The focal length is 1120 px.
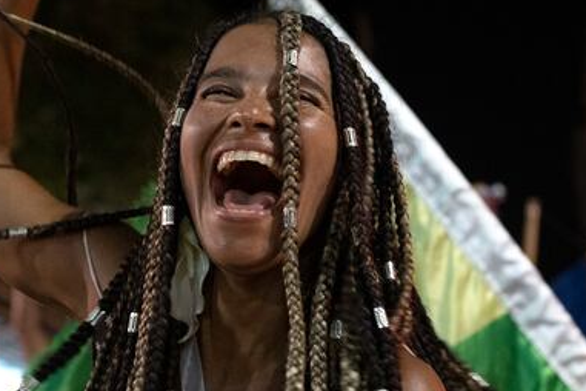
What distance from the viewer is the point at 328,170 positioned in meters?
1.73

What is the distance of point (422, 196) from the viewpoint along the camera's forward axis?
296 cm

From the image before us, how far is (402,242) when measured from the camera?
1876 mm

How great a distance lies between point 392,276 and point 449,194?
1.21 m

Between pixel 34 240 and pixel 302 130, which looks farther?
pixel 34 240

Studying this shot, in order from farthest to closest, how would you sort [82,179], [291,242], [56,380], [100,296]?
[82,179] > [56,380] > [100,296] > [291,242]

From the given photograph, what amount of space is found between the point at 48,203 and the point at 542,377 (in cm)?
133

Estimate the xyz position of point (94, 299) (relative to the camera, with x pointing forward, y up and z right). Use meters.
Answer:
(2.00, -0.19, -0.36)

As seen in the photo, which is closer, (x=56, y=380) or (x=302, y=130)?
(x=302, y=130)

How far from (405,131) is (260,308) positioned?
1.30m

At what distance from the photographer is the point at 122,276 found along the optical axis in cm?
188

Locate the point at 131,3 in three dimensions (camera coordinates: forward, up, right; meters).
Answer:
(9.08, 1.58, -1.33)

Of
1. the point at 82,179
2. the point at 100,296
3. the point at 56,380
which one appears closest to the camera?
the point at 100,296

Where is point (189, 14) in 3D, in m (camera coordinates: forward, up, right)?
(9.70, 1.58, -0.90)

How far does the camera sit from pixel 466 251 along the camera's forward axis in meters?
2.92

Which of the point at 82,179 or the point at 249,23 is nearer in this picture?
the point at 249,23

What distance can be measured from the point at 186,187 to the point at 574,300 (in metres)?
3.25

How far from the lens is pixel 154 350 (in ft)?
5.54

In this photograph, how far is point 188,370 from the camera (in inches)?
69.9

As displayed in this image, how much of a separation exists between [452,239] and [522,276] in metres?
0.20

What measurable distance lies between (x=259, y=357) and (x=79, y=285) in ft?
1.44

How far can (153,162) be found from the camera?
248 cm

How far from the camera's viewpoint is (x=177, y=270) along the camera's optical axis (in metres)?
1.81
